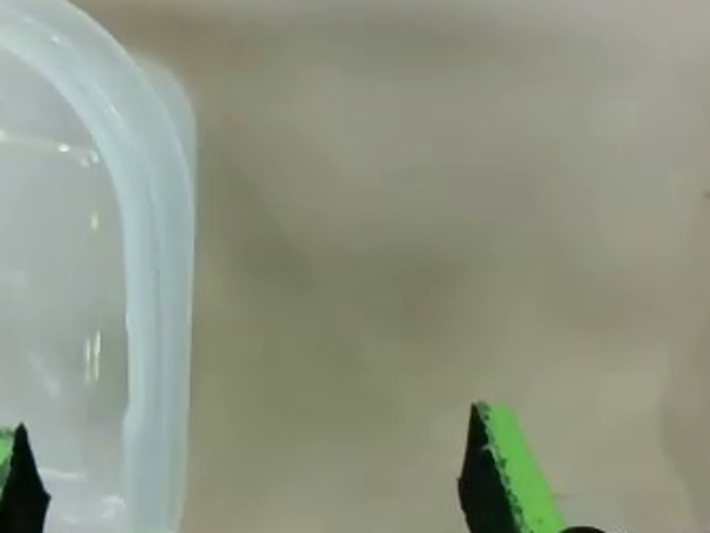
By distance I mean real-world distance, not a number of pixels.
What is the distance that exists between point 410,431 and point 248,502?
5.7 cm

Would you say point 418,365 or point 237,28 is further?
point 418,365

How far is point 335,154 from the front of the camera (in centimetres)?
19.8

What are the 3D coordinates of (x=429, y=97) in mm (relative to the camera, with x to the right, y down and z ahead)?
(19, -42, 192)

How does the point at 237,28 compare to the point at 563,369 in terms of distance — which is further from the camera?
the point at 563,369

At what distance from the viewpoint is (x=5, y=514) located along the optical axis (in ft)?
0.37

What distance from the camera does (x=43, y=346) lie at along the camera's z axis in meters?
0.22

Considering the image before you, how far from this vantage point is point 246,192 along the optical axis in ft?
0.66

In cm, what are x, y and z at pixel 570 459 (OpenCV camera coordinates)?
(6.6, 5.8, 22.5)

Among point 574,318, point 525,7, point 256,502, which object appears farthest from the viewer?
point 256,502

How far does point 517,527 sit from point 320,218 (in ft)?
0.36

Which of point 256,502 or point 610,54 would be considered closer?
point 610,54

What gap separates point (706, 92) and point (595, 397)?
0.09m

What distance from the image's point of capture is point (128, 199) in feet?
0.67

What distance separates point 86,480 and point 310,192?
0.398 ft

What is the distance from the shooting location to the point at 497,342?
21.3cm

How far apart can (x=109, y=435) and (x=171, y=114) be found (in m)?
0.10

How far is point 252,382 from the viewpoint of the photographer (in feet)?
0.72

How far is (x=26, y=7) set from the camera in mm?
186

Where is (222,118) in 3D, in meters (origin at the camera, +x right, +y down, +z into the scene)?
(-0.034, -0.038, 0.195)

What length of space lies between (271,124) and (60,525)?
0.15 m

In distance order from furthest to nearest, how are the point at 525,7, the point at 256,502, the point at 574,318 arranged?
the point at 256,502 > the point at 574,318 > the point at 525,7

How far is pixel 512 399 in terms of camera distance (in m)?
0.22
